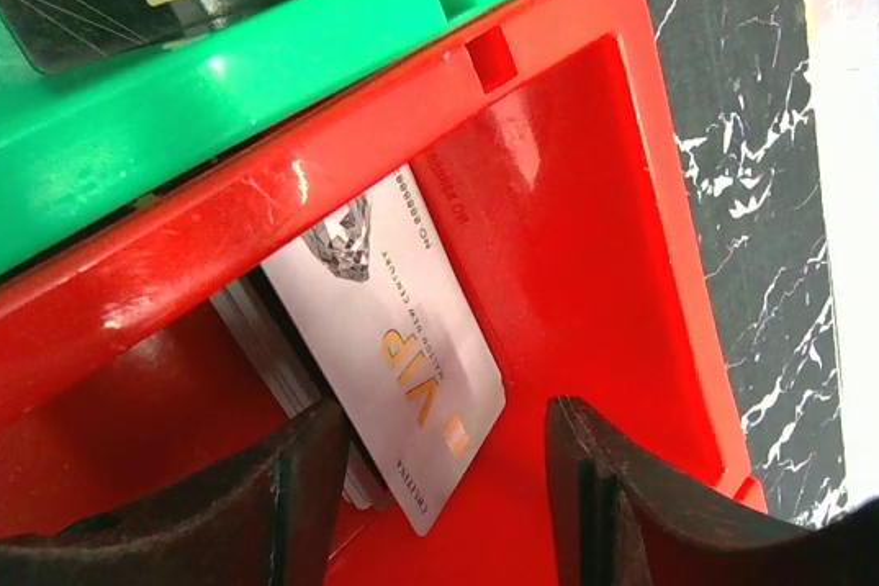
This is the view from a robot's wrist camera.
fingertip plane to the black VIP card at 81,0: 3.9 cm
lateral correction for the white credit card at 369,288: left
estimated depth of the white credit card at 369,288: 14.7 cm
